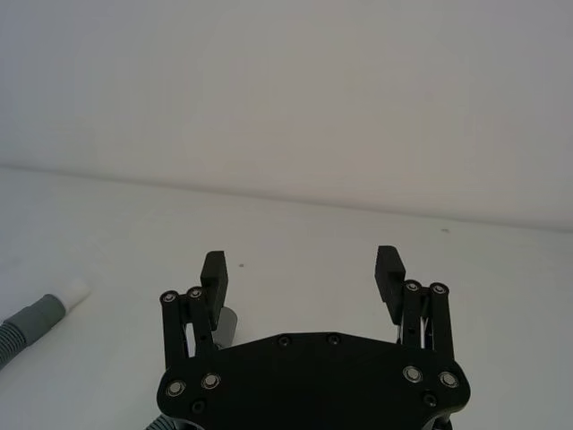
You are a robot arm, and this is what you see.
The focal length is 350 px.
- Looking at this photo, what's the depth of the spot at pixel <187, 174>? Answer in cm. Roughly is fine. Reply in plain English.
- The spot at pixel <187, 174> is at a depth of 56 cm.
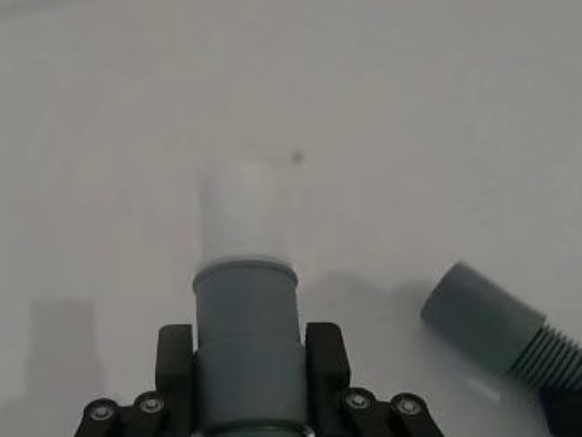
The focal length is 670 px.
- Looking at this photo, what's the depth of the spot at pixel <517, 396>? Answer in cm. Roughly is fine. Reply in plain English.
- The spot at pixel <517, 396> is at a depth of 27 cm.
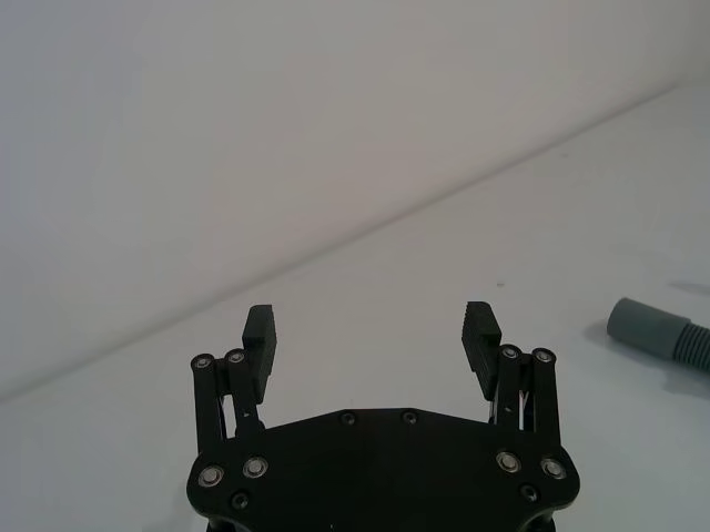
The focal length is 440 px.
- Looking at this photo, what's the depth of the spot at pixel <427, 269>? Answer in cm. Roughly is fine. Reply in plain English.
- The spot at pixel <427, 269> is at a depth of 44 cm.
